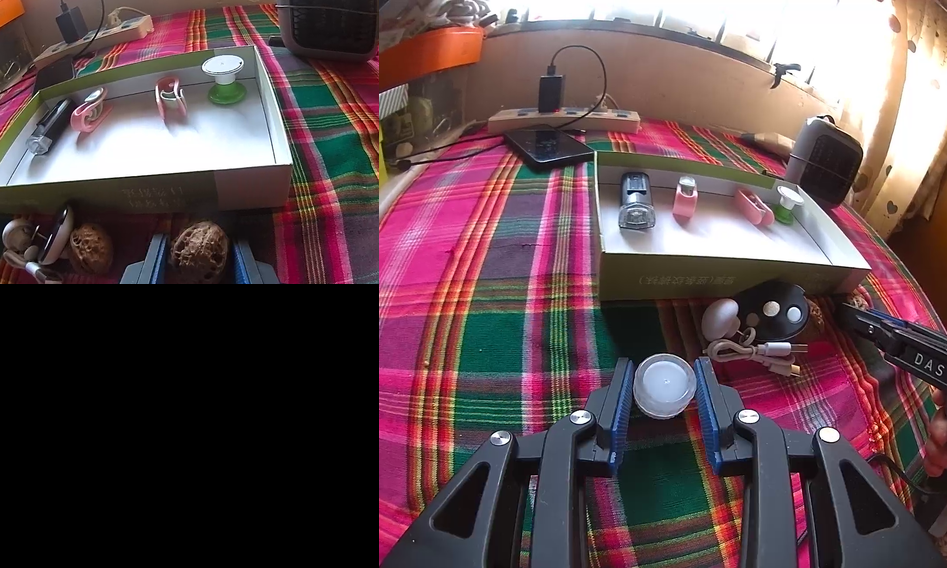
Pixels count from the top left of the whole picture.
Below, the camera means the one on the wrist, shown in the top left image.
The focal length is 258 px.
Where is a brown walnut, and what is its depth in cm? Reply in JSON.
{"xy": [198, 254], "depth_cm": 10.3}
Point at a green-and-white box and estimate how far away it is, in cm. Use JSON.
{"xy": [157, 196], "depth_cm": 13.6}
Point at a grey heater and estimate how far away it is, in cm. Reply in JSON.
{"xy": [328, 4], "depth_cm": 18.7}
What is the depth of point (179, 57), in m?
0.217
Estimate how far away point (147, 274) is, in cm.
8.8
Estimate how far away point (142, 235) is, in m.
0.145
